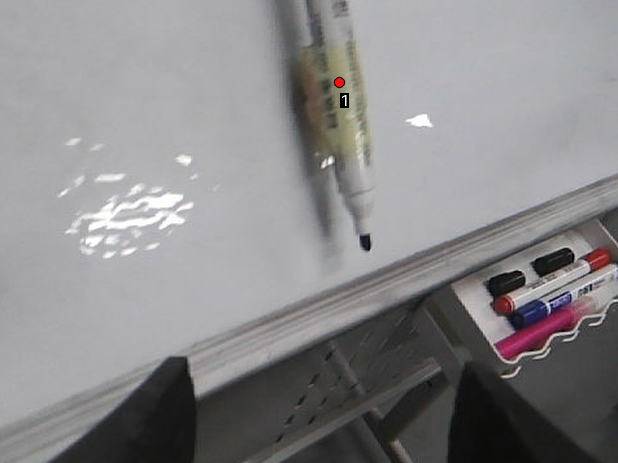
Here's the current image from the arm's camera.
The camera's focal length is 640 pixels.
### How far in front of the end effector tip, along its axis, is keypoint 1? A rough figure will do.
15 centimetres

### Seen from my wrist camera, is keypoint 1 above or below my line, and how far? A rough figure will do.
up 4 centimetres

